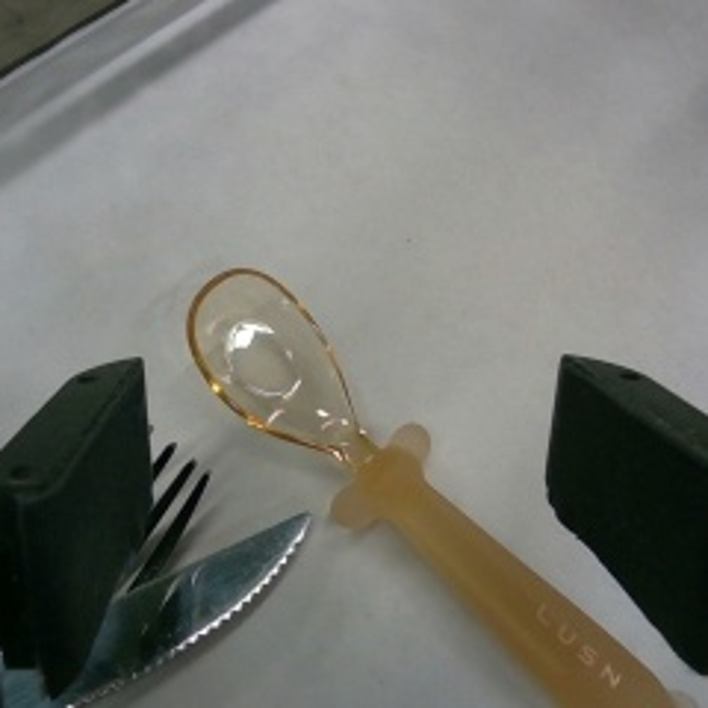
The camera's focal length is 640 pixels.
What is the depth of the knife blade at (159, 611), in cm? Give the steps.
Actual span ≈ 1.4 cm
Edges: (143, 584), (182, 650)
Apparent span = √((182 − 143)² + (650 − 584)²) = 77 px
Distance = focal length × actual span / apparent span = 640 × 1.4 / 77 = 11.6 cm
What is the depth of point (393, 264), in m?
0.161
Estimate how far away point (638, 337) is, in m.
0.166
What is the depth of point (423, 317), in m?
0.158
